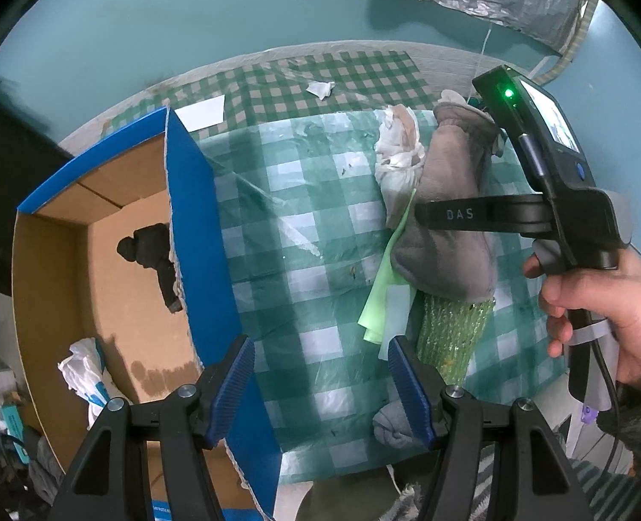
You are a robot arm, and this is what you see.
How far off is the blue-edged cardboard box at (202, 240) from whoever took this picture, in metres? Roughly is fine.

0.17 metres

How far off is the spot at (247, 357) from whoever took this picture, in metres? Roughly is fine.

0.11 metres

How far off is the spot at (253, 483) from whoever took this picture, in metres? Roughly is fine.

0.11 metres

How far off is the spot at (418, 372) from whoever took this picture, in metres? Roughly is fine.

0.08 metres

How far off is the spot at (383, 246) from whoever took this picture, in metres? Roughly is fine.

0.24 metres

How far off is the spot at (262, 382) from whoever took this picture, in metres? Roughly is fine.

0.22 metres

